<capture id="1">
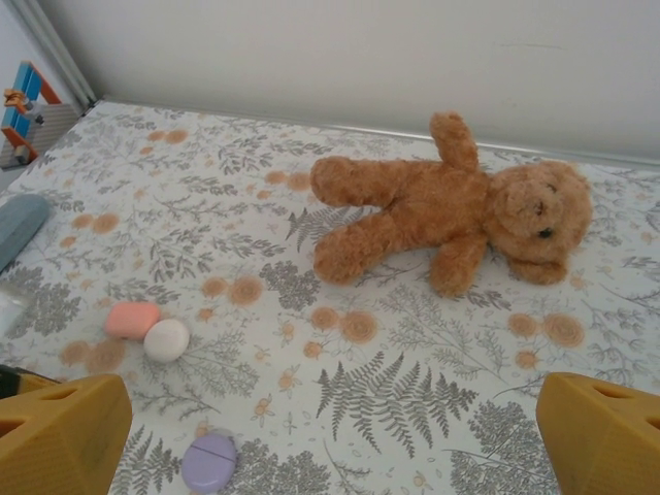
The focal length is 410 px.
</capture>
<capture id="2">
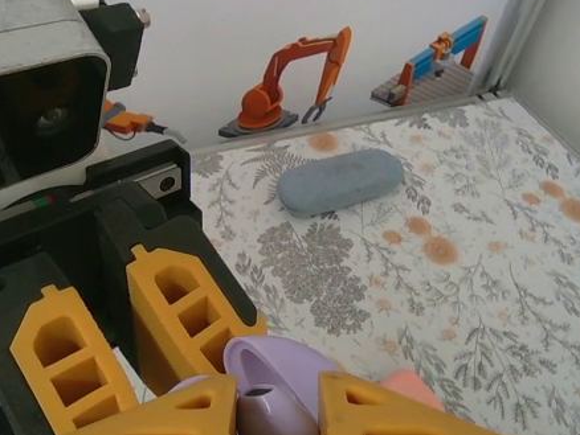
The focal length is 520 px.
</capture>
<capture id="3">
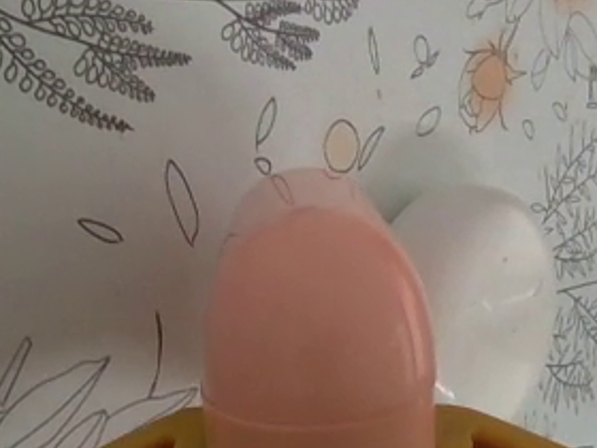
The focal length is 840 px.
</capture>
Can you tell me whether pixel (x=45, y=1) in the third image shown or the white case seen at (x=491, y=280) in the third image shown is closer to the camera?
Pixel (x=45, y=1) in the third image shown is in front.
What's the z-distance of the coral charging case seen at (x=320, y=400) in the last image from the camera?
The depth is 7.2 centimeters.
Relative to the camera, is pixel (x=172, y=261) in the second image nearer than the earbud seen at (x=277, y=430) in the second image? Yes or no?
No
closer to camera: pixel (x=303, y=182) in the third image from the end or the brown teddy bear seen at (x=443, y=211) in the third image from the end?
I'd say the brown teddy bear seen at (x=443, y=211) in the third image from the end.
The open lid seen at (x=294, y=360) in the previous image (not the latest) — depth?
Estimated at 11.4 centimeters.
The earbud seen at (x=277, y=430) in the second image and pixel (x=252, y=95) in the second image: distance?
Roughly 68.3 centimeters.
